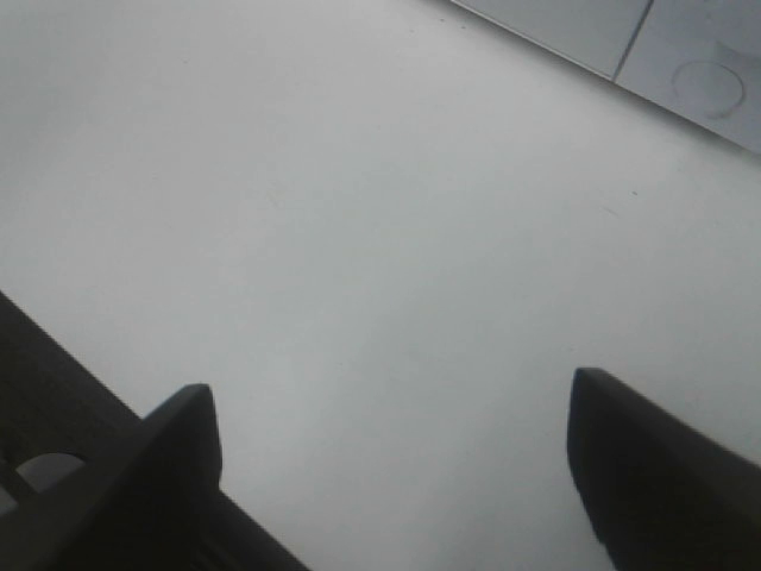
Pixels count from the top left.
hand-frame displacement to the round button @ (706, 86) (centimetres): right 16.6 / up 4.8 / forward 20.6
